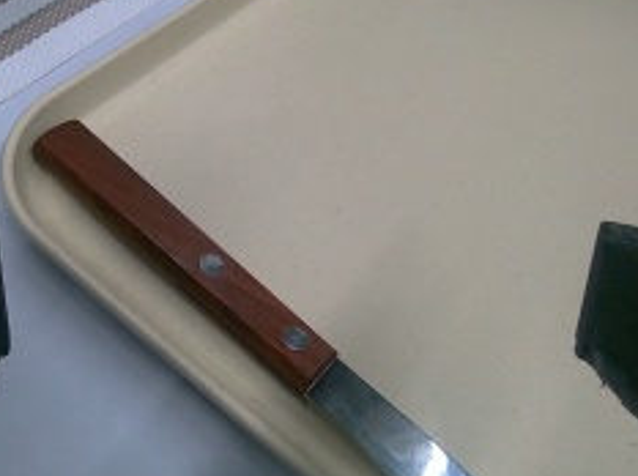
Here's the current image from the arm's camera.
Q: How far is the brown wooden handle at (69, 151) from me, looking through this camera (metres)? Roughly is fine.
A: 0.16
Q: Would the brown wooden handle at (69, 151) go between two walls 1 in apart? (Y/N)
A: Y.
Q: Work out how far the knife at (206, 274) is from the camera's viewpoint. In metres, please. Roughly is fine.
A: 0.15
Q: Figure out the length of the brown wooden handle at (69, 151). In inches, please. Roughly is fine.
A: 4
